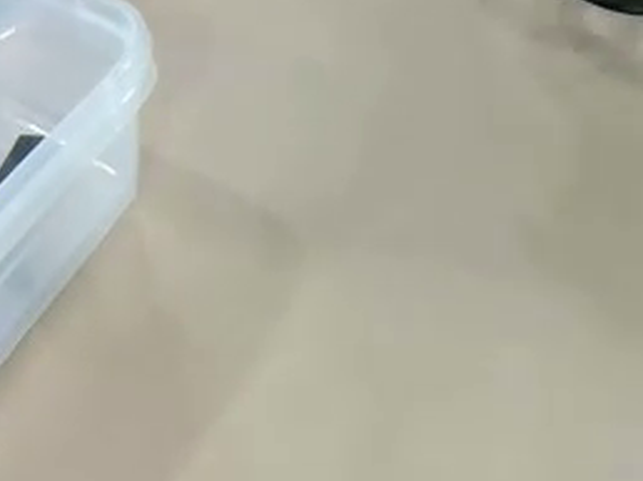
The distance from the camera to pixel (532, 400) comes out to 44 cm.
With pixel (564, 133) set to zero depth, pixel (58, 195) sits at -15 cm.
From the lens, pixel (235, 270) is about 48 cm away.
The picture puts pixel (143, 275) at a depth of 48 cm.
